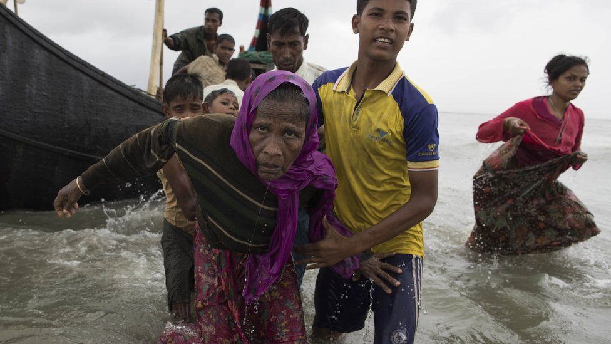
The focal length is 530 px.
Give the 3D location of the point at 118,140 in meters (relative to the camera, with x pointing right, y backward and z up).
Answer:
(-2.51, -7.04, 0.42)

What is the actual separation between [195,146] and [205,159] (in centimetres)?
7

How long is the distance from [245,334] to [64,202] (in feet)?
3.55

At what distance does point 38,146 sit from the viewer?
6211 mm

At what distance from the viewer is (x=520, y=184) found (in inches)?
213

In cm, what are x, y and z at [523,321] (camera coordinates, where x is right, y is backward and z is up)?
(171, -413, -117)

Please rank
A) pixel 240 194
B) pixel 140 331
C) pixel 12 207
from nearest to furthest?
pixel 240 194, pixel 140 331, pixel 12 207

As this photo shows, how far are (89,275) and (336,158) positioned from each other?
2.77 m

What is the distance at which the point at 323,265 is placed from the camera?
2.37m

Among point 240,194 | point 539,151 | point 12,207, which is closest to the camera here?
point 240,194

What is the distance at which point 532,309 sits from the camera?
14.3 feet

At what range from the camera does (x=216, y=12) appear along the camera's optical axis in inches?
313

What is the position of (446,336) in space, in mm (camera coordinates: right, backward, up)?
(1008, -3773, -1181)

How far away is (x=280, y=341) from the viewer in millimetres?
2275

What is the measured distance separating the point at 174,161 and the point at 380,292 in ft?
4.27

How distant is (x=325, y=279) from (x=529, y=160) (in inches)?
133

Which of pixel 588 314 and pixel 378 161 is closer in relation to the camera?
pixel 378 161

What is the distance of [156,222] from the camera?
6.62m

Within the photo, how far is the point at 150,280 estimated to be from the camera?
4367 millimetres

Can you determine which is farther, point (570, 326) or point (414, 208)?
point (570, 326)

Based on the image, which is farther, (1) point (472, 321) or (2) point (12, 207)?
(2) point (12, 207)

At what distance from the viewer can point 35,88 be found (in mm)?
6043

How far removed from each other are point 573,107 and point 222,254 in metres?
4.43
